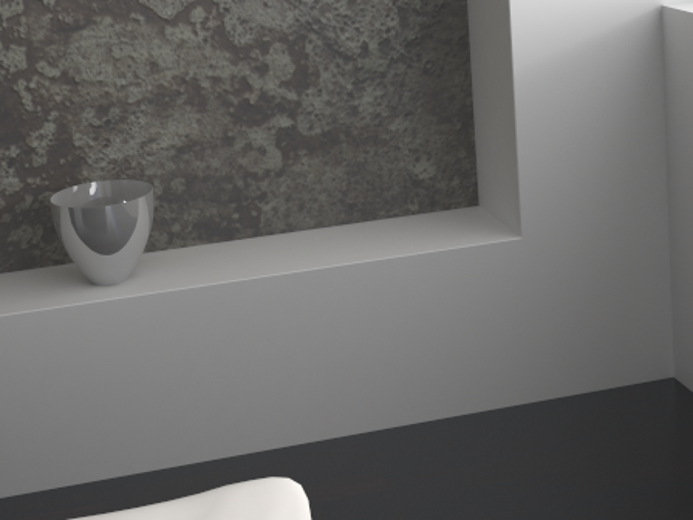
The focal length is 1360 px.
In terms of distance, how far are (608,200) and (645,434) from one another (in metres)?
0.51

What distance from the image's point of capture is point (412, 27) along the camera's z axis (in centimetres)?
313

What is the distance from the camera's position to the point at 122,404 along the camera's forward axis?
2.92 m

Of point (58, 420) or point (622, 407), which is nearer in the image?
point (58, 420)

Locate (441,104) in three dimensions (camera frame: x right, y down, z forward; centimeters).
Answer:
(23, -37, 320)

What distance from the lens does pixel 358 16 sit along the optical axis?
10.1ft

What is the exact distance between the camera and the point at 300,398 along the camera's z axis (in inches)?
119

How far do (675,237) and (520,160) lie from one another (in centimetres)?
41

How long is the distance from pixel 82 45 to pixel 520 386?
1.24 metres

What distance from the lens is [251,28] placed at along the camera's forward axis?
3.04m

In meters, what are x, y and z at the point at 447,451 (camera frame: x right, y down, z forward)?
(0.21, 0.39, 2.96)

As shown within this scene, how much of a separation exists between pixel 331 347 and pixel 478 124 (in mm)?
640

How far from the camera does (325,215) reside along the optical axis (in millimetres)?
3209

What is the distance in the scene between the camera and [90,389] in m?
2.90

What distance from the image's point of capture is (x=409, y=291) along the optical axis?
301 centimetres

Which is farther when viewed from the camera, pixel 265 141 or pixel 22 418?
pixel 265 141

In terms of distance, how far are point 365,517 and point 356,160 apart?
85 cm

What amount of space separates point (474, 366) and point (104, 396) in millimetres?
808

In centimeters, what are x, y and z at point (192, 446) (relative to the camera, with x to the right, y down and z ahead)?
(-33, 39, 299)

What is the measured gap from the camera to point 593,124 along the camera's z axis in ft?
9.84
